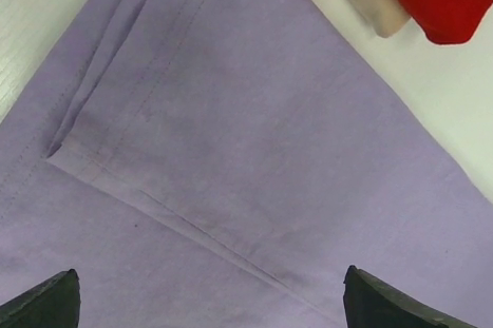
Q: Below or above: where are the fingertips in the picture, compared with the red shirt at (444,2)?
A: below
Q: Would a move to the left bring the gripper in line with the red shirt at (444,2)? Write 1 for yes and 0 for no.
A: 0
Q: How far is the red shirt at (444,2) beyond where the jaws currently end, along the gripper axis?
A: around 10.5 centimeters
